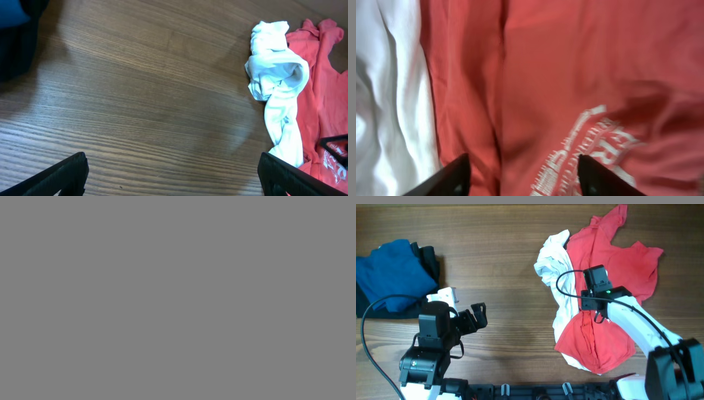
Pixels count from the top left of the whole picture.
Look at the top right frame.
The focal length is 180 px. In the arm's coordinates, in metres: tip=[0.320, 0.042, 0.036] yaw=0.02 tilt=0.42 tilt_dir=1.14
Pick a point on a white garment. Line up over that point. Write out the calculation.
White garment: at (388, 109)
Where the gripper would land: (517, 137)
Error right in the picture ≈ -0.091 m
Error up in the picture ≈ 0.024 m
Picture right, in the arm's axes = (cos(yaw), sin(yaw)) = (cos(0.02), sin(0.02)) = (1.000, 0.020)
Picture up, in the arm's axes = (-sin(yaw), cos(yaw)) = (-0.020, 1.000)
Move = error right × picture right + error up × picture up = -0.091 × (1.000, 0.020) + 0.024 × (-0.020, 1.000) = (-0.091, 0.022) m
Goal = tip + move = (0.320, 0.042) + (-0.091, 0.022) = (0.229, 0.064) m
Distance to move = √((-0.091)² + 0.022²) = 0.094 m
Lined up to begin with (within 0.02 m)? 0.094 ≥ 0.02, so no
